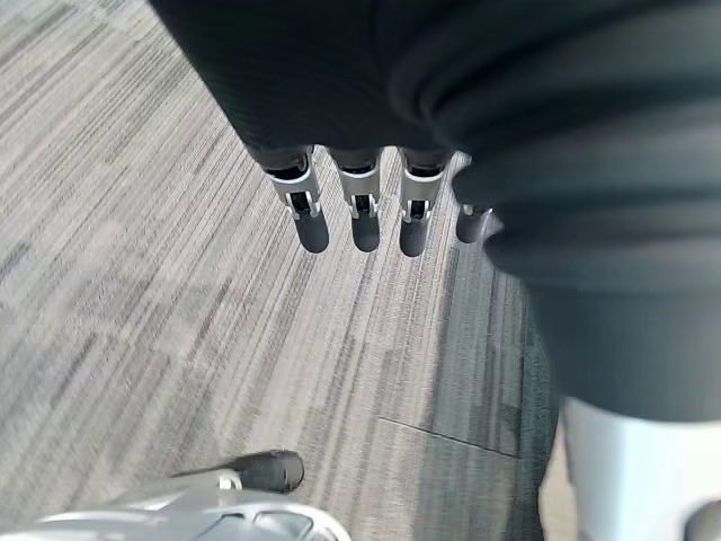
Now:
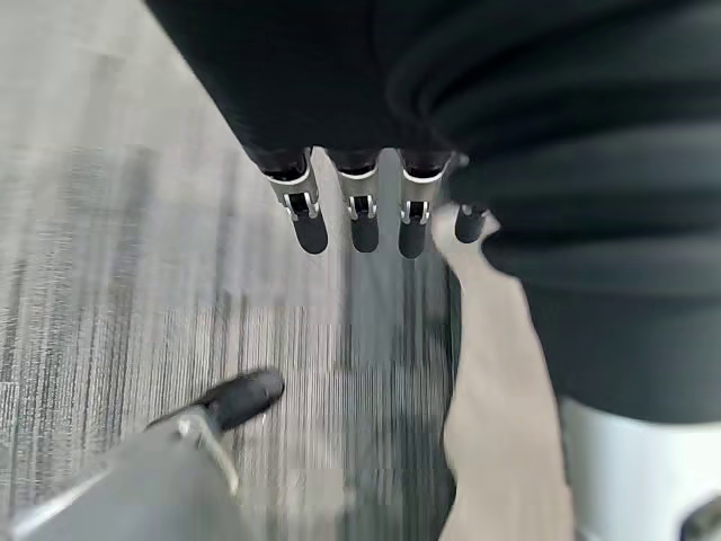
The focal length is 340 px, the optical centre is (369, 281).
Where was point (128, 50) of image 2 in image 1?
hidden
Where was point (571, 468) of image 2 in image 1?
on the gripper
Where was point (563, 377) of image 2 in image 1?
on the gripper
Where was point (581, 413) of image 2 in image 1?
on the gripper
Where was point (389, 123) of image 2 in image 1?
on the gripper
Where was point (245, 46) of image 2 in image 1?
on the gripper
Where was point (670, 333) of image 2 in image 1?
on the gripper
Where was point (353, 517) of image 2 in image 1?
out of view
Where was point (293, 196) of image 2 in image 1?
on the gripper
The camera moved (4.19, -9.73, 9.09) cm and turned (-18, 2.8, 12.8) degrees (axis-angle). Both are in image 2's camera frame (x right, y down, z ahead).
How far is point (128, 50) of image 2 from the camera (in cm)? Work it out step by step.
Same point in image 1: hidden, so can't triangulate
Depth by eye ~ 54.7 cm
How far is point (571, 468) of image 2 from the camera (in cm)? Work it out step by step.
Same point in image 1: it moves with the camera, so can't triangulate
Depth by eye ~ 6.9 cm
